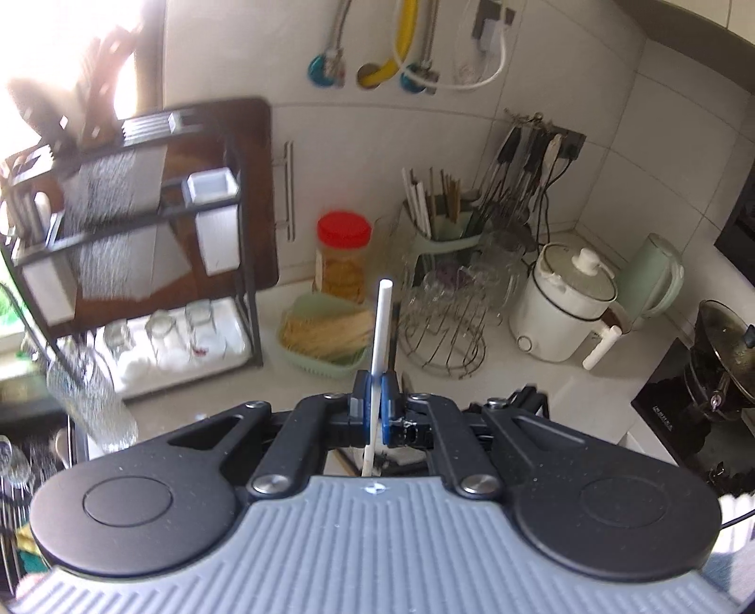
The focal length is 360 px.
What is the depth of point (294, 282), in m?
0.697
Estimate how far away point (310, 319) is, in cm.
56.6
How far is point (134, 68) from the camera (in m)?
0.298
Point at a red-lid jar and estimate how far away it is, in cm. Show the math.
Pixel: (344, 233)
Edge pixels: (316, 252), (364, 258)
Size in the image = √((364 - 316)² + (258 - 252)²) = 48 px
Actual size ≈ 8.2 cm
Depth = focal length × actual size / size in the image = 360 × 8.2 / 48 = 61.5 cm
